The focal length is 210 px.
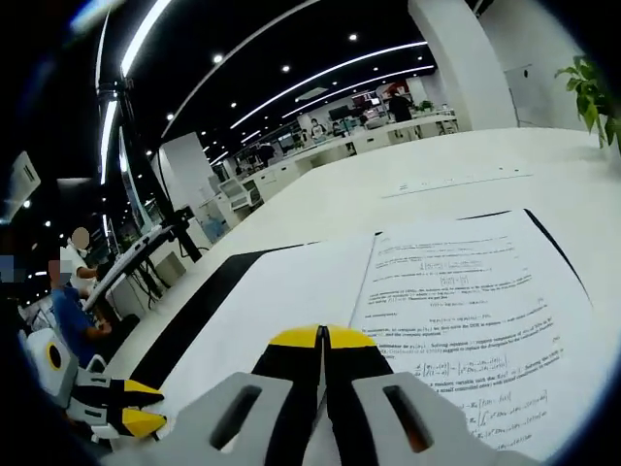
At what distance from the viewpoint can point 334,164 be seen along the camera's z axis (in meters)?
0.870

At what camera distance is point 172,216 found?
432 millimetres

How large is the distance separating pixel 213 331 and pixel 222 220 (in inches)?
155.57

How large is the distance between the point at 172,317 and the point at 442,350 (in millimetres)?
363

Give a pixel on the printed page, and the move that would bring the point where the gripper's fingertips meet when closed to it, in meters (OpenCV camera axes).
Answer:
[466,292], offset (0.096, -0.025, -0.016)

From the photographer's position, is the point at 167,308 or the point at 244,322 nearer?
the point at 244,322

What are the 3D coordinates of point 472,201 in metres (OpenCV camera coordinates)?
(0.200, -0.048, 0.210)

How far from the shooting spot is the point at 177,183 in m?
3.533

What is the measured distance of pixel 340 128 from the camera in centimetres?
508.3

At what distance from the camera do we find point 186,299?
294 millimetres

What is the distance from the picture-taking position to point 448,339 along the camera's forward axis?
90mm

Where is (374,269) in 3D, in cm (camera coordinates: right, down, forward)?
(4.9, 2.8, 17.5)

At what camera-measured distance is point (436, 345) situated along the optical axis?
9.1 centimetres

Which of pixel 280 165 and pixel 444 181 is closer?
pixel 444 181

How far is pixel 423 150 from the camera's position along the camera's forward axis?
53.0 centimetres

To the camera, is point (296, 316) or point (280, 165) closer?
point (296, 316)

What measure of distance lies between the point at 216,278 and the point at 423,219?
1.075 feet

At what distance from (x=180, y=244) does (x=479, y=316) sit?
2.108 feet
